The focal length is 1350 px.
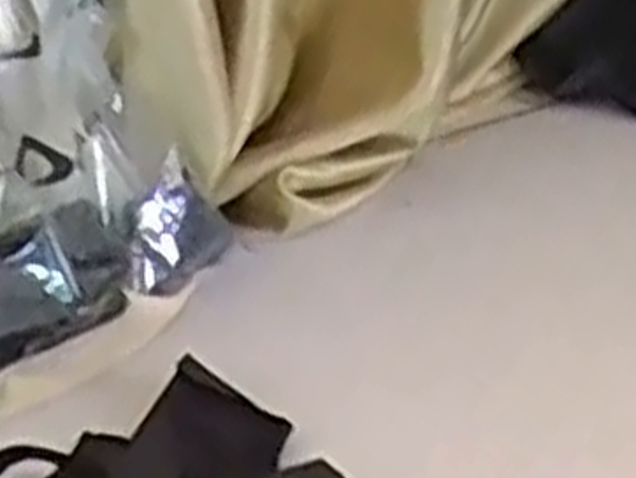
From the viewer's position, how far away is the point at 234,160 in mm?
1016

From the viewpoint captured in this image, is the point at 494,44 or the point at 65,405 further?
the point at 494,44

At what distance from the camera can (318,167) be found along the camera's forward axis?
100.3 centimetres

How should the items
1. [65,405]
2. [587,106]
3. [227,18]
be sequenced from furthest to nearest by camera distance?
[587,106] > [227,18] > [65,405]

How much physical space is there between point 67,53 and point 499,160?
401 mm

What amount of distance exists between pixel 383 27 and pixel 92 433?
377 mm

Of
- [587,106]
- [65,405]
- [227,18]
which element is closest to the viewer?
[65,405]

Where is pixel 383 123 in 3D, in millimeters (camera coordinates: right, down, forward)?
(52, -90, 1053)

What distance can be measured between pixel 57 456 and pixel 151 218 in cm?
20.7

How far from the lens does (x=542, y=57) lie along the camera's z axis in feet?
3.85

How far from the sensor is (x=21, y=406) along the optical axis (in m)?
0.88

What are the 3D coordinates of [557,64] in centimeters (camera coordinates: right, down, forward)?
(21.0, -15.3, 116.6)

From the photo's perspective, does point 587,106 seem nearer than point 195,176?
No

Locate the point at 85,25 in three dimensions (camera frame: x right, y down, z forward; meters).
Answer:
(-0.154, -0.142, 0.906)

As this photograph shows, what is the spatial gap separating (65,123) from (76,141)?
16 mm

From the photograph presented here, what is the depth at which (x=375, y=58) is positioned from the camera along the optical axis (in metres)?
1.03

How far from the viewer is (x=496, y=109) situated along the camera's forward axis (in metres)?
1.15

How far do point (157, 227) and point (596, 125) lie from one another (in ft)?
1.32

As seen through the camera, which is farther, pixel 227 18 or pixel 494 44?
pixel 494 44

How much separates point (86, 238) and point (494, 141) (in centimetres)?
38.8

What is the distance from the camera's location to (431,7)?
0.99m

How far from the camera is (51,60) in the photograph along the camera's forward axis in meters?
0.93

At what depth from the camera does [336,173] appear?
998 mm
